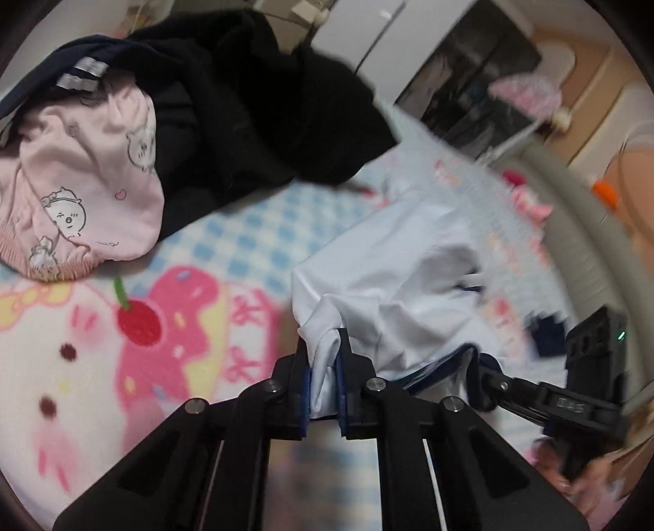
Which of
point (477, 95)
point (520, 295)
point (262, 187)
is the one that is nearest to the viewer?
point (262, 187)

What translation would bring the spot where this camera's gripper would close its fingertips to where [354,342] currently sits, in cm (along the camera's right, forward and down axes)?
(1.8, -0.3, 0.3)

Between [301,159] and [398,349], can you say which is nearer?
[398,349]

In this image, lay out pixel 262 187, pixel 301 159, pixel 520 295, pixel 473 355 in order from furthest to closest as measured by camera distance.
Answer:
pixel 520 295 > pixel 301 159 > pixel 262 187 > pixel 473 355

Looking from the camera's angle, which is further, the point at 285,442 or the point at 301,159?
the point at 301,159

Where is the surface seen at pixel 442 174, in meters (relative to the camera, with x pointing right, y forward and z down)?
(0.417, 0.750, -0.332)

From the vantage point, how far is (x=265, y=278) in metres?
0.18

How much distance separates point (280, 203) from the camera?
0.24 metres

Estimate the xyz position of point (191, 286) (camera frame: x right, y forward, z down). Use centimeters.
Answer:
(-8.5, 14.9, 1.0)

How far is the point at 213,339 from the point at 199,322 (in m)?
0.01

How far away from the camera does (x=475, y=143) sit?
178.3 cm

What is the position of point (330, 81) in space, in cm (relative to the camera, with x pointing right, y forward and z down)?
(1.0, 22.0, -20.8)

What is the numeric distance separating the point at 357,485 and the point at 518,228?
1.02m

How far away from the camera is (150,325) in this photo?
0.12 metres

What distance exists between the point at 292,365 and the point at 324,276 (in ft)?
0.19

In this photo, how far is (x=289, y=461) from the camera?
113 mm

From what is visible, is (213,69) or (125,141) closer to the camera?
(125,141)

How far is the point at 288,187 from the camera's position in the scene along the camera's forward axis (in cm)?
26.6

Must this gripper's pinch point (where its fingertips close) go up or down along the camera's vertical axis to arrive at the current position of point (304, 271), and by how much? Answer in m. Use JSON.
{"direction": "up", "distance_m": 0.034}

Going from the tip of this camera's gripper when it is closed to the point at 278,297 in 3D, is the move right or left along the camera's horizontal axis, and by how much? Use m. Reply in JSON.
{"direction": "left", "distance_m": 0.030}

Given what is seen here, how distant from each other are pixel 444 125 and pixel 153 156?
7.589 ft

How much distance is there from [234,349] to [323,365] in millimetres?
67

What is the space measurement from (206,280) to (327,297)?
8.6 cm

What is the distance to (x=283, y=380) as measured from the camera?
3.32 inches

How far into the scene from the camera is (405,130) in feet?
2.78

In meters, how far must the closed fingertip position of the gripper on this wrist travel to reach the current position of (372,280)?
0.04

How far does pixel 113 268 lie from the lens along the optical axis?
0.404 feet
